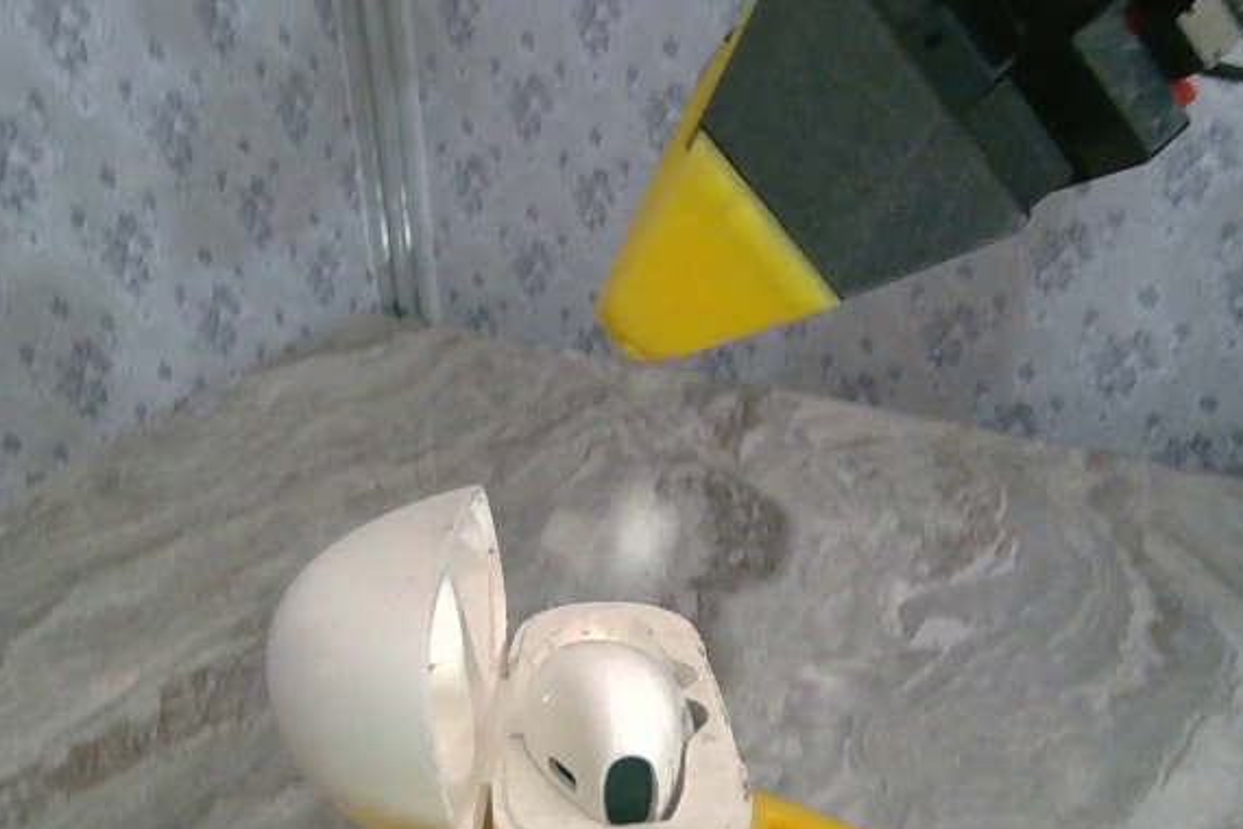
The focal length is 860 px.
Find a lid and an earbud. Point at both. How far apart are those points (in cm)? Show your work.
Lid: pixel (387, 638), depth ≈ 5.9 cm
Earbud: pixel (605, 729), depth ≈ 6.0 cm
Difference in the image plane ≈ 1.6 cm
Depth difference = 6.0 - 5.9 = 0.1 cm
Total distance = √(difference in the image plane² + depth difference²) = √(1.6² + 0.1²) = 1.6 cm
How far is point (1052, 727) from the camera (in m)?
0.35
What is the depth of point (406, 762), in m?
0.06
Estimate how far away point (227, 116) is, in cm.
58.2
